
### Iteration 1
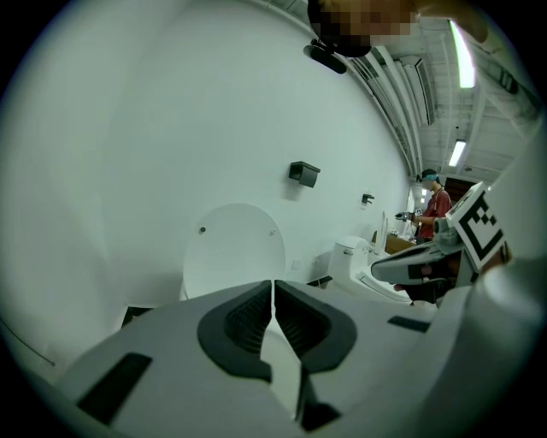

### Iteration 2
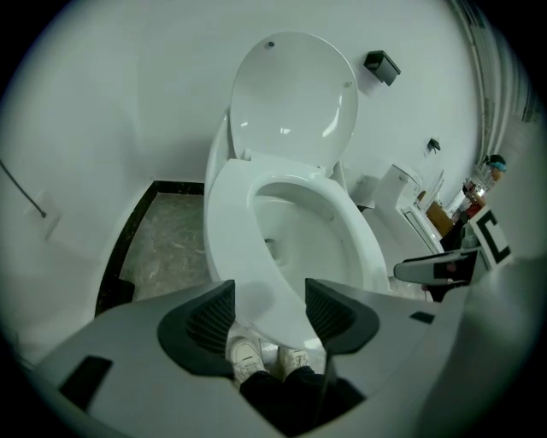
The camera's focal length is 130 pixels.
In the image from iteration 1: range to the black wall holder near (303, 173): 73.0 cm
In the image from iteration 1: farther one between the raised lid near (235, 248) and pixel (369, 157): pixel (369, 157)

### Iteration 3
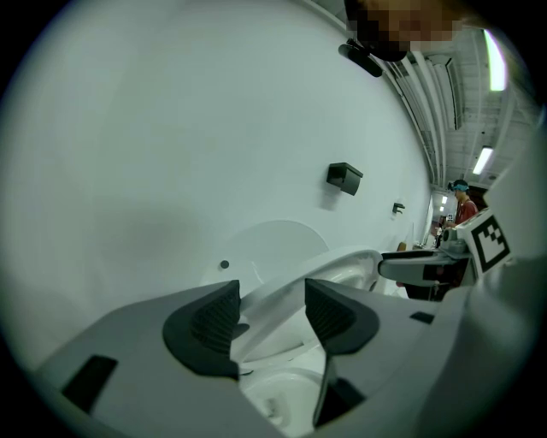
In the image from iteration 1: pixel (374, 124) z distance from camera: 126.2 cm
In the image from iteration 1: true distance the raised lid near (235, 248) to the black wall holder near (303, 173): 57.2 cm
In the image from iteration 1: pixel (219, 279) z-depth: 39.0 cm
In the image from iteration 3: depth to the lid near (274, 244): 26.0 cm
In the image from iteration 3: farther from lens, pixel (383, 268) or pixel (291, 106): pixel (291, 106)
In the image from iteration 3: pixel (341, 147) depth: 62.3 cm
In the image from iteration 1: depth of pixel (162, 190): 49.8 cm
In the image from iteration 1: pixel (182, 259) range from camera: 60.7 cm
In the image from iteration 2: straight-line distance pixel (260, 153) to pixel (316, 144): 17.3 cm
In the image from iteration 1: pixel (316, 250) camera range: 111.8 cm
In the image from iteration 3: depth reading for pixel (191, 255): 46.3 cm
